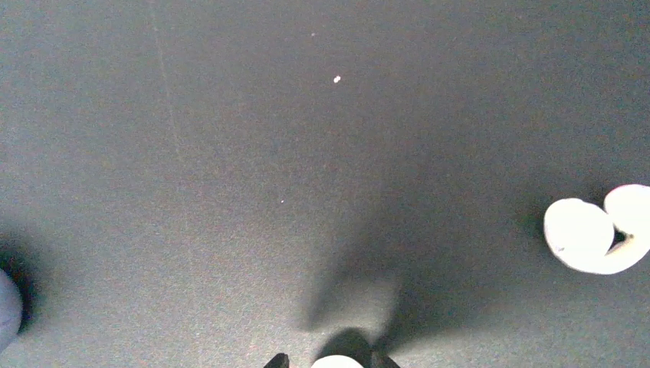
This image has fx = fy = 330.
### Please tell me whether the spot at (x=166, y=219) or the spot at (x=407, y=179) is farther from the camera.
The spot at (x=166, y=219).

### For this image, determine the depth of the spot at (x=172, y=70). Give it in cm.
13.4 cm.

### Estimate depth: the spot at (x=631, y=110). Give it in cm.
9.5 cm.

